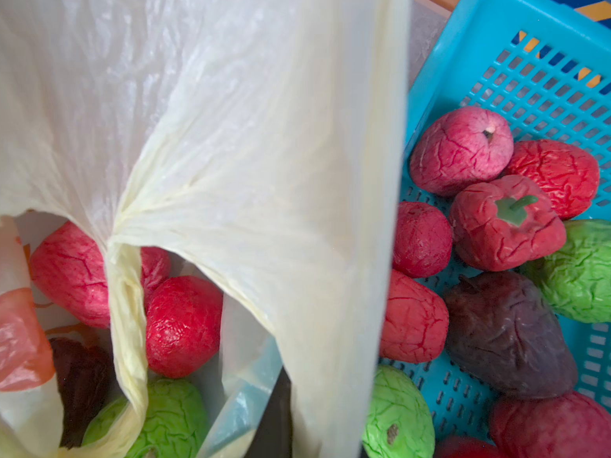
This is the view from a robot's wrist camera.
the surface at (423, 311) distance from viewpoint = 173 mm
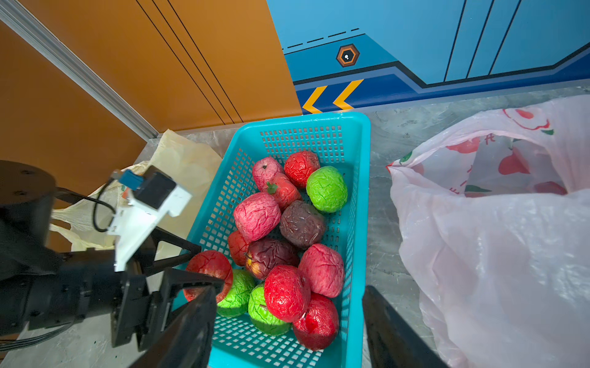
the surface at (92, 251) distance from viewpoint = 210 mm
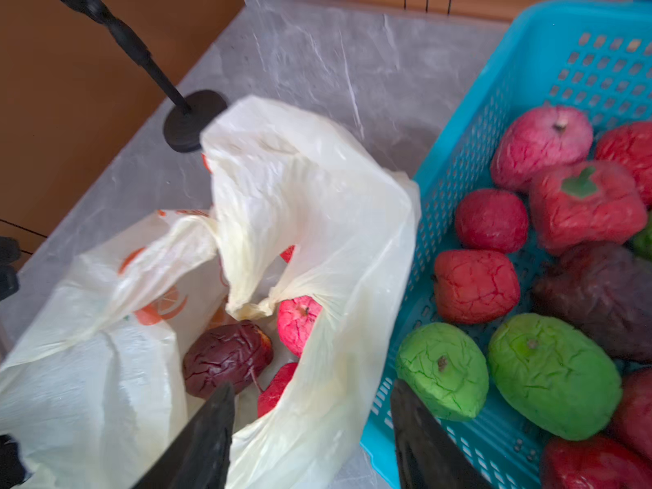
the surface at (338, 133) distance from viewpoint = 146 mm
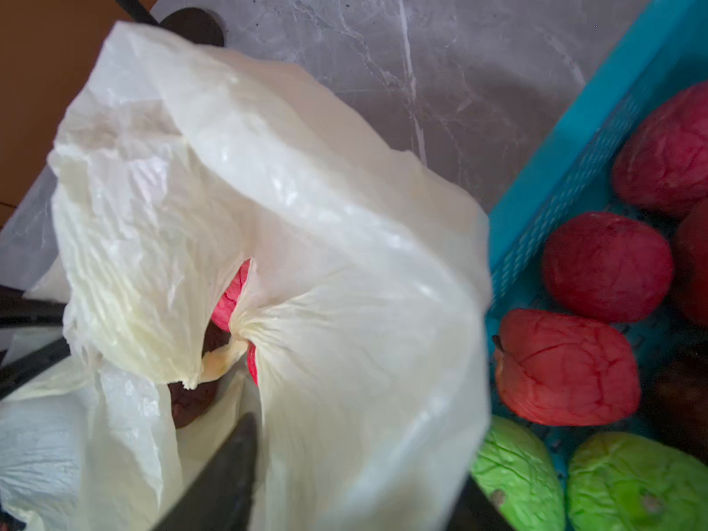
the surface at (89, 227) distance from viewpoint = 86 mm
